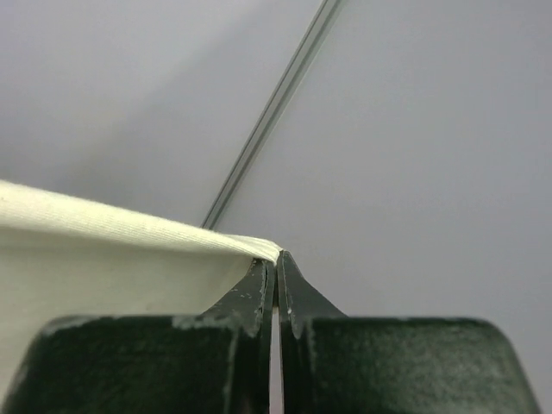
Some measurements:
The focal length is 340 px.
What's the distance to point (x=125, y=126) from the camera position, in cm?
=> 66.9 cm.
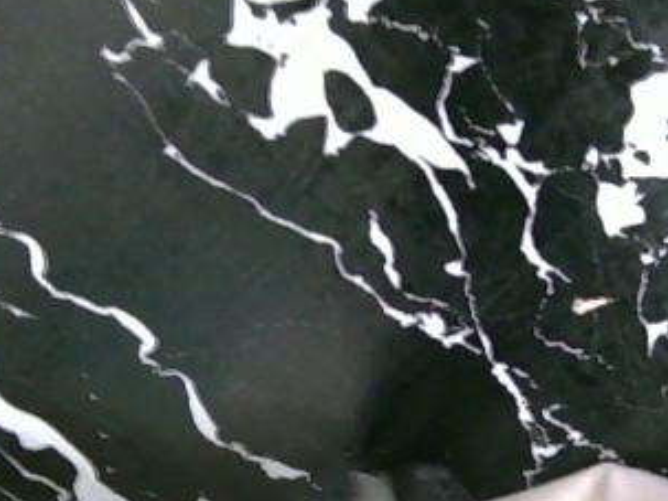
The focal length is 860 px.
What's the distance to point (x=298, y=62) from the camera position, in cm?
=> 13.0 cm.
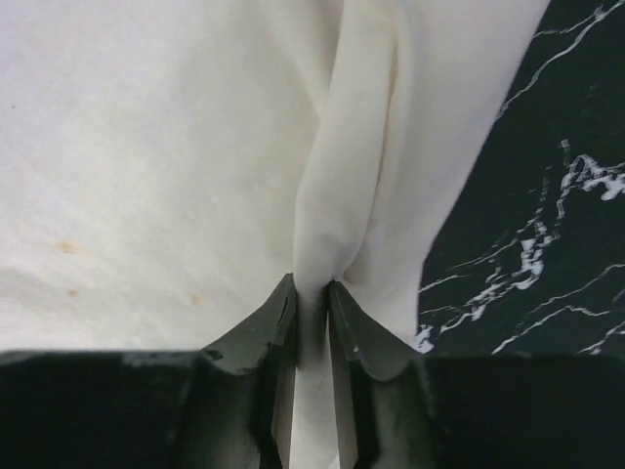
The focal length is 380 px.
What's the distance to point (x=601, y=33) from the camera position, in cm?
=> 14.0 cm.
